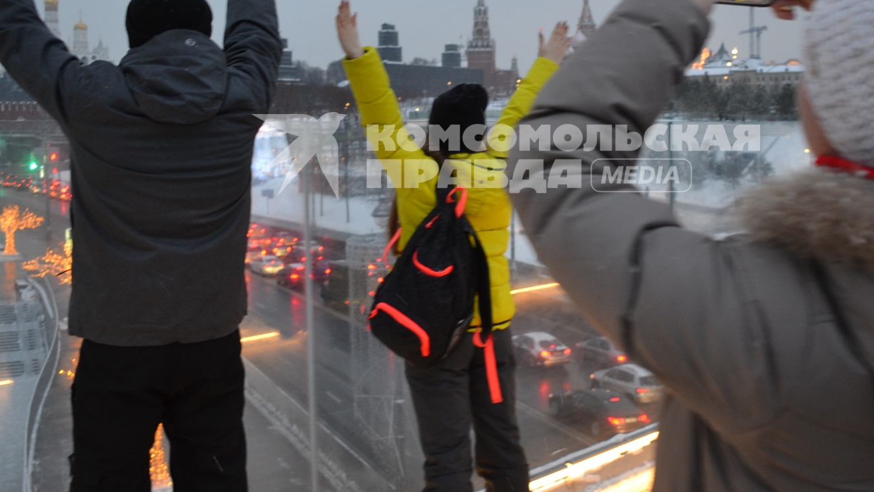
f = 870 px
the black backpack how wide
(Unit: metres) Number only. 0.25
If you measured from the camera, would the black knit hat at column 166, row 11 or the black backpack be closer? black knit hat
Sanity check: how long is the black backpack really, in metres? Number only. 0.43
